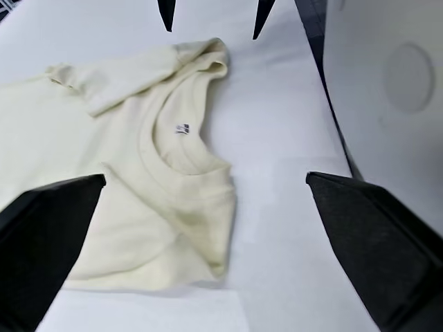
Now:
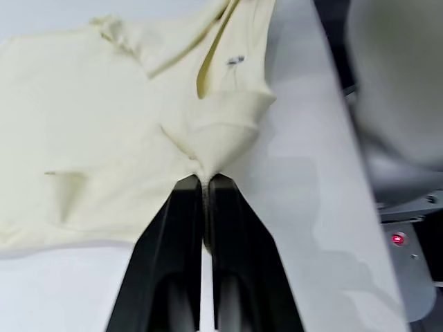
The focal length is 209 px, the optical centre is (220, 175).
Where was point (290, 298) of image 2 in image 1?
on the gripper
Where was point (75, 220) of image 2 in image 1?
hidden
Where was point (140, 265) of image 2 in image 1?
on the gripper
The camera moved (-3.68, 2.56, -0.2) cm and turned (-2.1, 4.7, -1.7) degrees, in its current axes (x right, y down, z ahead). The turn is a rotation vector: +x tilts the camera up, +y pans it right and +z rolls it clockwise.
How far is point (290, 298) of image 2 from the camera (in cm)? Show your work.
In image 1: it moves with the camera, so can't triangulate
Estimated depth ≈ 5.4 cm
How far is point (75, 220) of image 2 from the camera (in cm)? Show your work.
In image 1: hidden, so can't triangulate
Estimated depth ≈ 16.2 cm
